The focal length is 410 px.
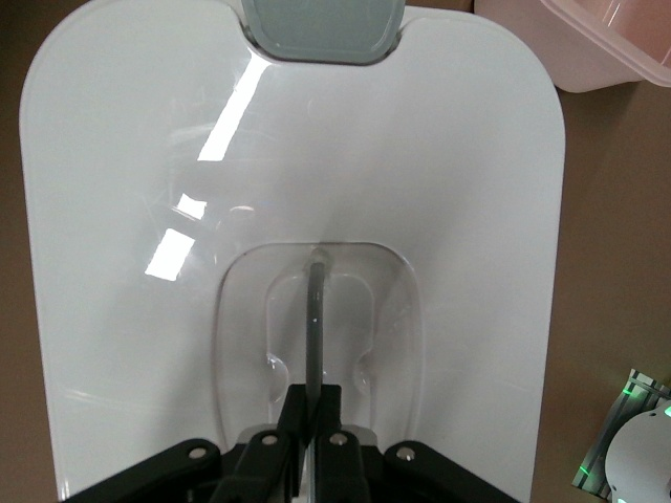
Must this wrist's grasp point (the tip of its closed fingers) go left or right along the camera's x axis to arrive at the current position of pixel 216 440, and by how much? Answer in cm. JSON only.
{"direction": "left", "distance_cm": 4.4}

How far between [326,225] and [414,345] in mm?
67

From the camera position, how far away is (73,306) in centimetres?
15.1

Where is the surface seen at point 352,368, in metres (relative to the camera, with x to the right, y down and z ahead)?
(0.007, 0.053, 0.191)

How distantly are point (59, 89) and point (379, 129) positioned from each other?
114mm

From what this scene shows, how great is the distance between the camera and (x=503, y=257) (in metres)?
0.17

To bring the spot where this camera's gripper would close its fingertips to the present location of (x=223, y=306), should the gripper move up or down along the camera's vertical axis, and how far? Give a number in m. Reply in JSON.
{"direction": "up", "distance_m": 0.041}

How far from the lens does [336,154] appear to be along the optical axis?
0.16 meters

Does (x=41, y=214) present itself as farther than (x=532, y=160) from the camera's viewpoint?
No

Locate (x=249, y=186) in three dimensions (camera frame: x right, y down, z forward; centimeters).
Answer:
(-3.6, -2.8, 16.3)

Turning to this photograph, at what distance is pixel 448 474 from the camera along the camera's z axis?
0.10 meters

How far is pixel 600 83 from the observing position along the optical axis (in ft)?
1.37

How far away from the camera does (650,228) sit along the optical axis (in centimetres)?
53.9

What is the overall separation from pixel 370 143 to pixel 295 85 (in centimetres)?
3.6

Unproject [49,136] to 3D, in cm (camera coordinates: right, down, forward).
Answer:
(-10.0, -4.1, 14.0)

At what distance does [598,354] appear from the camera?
21.56 inches

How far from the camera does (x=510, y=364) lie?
18.4cm

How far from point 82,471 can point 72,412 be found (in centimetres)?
2.4

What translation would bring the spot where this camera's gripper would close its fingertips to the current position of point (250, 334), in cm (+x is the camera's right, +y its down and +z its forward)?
(-2.9, -2.7, 1.5)

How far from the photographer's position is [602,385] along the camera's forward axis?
0.56 metres

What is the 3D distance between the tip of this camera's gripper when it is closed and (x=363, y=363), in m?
0.04

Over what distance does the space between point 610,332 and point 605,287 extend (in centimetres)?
6.6

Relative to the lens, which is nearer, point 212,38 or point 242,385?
point 212,38

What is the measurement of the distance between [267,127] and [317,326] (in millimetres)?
79

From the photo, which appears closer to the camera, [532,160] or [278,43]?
[278,43]
